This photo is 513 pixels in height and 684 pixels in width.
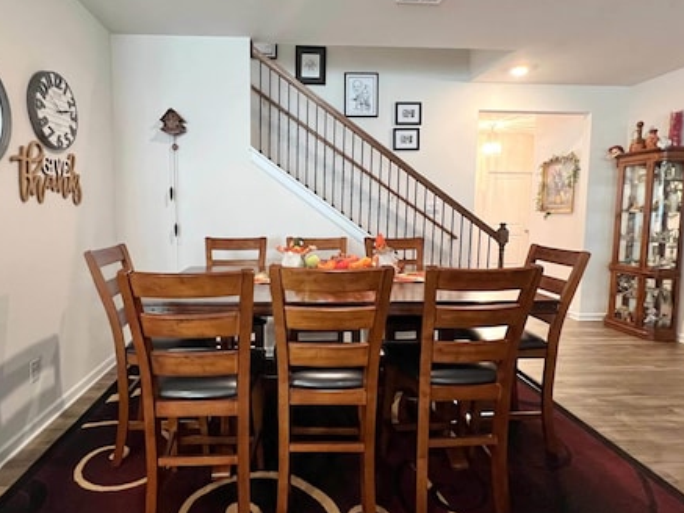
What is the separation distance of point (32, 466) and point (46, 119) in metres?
1.85

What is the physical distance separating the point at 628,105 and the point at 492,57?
6.34 feet

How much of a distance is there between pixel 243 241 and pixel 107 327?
1.26m

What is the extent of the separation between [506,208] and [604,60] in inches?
108

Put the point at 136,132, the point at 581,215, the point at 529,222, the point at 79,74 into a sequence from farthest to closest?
the point at 529,222 → the point at 581,215 → the point at 136,132 → the point at 79,74

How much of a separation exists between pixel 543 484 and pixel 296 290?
5.10 ft

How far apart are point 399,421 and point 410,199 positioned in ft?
9.02

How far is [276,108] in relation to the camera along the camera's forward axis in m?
4.27

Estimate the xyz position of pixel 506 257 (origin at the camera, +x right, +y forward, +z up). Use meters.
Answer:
(2.41, 6.51, 0.00)

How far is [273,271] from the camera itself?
136 centimetres

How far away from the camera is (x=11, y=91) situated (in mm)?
1962

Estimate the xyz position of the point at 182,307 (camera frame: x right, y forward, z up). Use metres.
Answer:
(-0.74, 1.84, -0.23)

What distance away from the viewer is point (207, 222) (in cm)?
351

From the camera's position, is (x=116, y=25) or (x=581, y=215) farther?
(x=581, y=215)

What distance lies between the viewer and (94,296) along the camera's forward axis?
2.85 m

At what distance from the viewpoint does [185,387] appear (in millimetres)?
1551

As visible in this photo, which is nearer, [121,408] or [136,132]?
[121,408]

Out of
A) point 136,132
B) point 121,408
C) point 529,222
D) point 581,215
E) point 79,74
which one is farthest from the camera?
point 529,222

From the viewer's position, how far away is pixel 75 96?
2.64 meters

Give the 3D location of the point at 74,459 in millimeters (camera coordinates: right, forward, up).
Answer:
(-1346, 1987, -1010)

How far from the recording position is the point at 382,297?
4.74 feet

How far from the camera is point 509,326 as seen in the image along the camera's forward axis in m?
1.65

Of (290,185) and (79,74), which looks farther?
(290,185)
